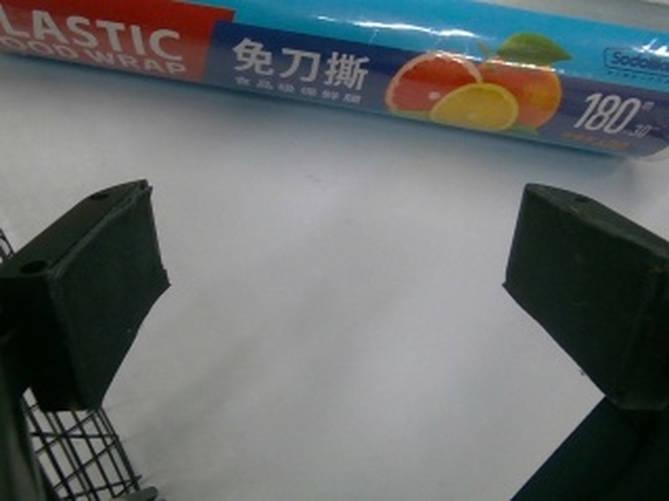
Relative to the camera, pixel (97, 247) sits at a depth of 3.0 inches.
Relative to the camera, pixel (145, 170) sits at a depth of 7.1 inches.
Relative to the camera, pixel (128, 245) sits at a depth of 3.4 inches.
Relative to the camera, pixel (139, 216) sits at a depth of 3.6 inches.
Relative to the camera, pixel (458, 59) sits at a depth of 6.6 inches.
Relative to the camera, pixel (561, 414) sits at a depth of 6.7 inches.
